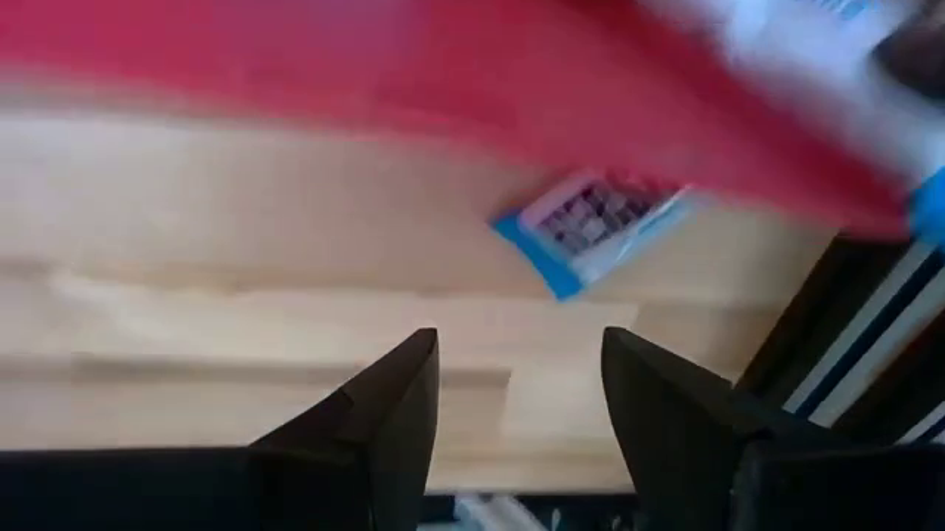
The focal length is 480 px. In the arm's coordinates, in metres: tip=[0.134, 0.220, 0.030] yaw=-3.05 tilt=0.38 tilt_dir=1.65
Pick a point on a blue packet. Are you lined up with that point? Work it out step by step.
Blue packet: pixel (588, 226)
Where the gripper would land: (520, 250)
Gap right in the picture ≈ 0.018 m
Gap up in the picture ≈ 0.009 m
Picture right, in the arm's axes = (cos(yaw), sin(yaw)) = (cos(-3.05), sin(-3.05)) = (-0.996, -0.091)
Picture up, in the arm's axes = (-sin(yaw), cos(yaw)) = (0.091, -0.996)
Move = gap right × picture right + gap up × picture up = 0.018 × (-0.996, -0.091) + 0.009 × (0.091, -0.996) = (-0.017, -0.011) m
Target = tip + move = (0.134, 0.220) + (-0.017, -0.011) = (0.117, 0.209) m
Distance to move = √((-0.017)² + (-0.011)²) = 0.02025 m
Lined up (within 0.02 m)? 0.02025 ≥ 0.02, so no
